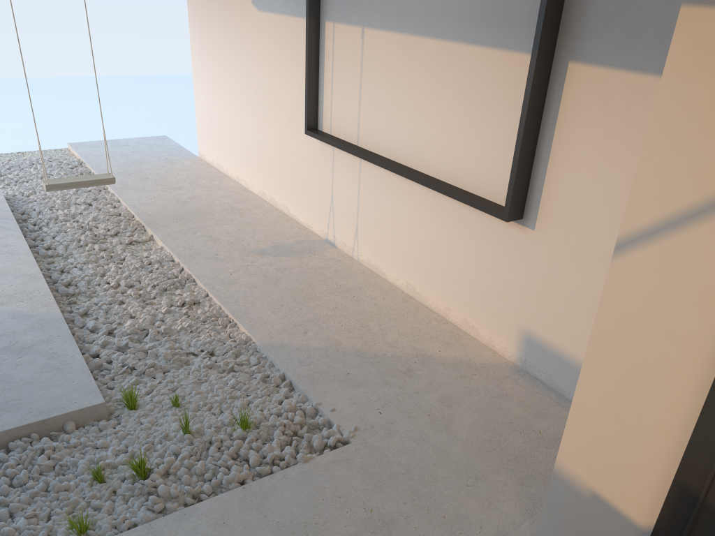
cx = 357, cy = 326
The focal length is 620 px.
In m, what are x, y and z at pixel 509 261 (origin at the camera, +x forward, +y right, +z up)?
(3.09, 0.76, 0.33)

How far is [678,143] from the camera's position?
4.71 feet

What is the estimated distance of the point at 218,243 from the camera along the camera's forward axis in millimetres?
4455

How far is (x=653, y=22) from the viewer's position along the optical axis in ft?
7.30

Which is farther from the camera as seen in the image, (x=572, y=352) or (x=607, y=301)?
(x=572, y=352)

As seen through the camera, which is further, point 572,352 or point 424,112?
point 424,112

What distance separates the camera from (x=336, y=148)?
419 centimetres

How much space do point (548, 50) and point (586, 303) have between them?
1.09m

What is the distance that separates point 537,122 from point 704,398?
63.6 inches

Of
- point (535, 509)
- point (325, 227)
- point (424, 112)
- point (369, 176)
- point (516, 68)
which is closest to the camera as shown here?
point (535, 509)

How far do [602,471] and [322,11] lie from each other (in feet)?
10.9

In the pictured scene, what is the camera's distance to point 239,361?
10.4ft

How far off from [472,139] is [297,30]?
6.23ft

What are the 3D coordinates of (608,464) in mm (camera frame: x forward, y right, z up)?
(1828, 744, -410)

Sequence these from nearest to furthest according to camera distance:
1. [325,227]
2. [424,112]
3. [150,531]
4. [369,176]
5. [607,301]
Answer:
[607,301], [150,531], [424,112], [369,176], [325,227]

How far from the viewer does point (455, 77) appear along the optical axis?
10.1 ft

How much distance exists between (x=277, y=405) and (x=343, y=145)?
1.88m

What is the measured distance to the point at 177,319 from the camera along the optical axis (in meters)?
3.51

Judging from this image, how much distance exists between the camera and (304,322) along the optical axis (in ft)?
11.5

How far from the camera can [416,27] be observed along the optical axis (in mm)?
3232

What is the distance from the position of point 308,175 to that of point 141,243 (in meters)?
1.33

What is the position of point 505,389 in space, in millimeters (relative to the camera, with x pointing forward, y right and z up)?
(3024, 724, -312)

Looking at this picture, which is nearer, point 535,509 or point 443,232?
point 535,509
